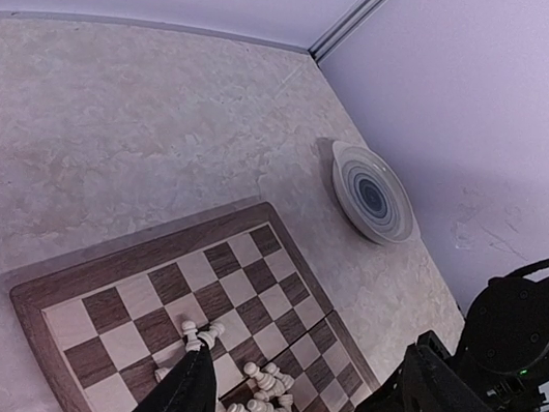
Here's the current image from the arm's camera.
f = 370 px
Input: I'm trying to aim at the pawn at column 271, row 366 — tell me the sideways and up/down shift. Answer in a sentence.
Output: Move the gripper 3 cm left and 18 cm down.
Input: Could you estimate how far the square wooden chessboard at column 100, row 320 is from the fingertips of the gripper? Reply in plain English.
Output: Around 21 cm to the square wooden chessboard at column 100, row 320.
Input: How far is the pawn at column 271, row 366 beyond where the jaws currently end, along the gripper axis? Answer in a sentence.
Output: The pawn at column 271, row 366 is 13 cm ahead.
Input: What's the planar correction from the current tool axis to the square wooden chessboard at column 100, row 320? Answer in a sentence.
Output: Aligning the claw with the square wooden chessboard at column 100, row 320 in the tool frame takes 15 cm left and 10 cm down.
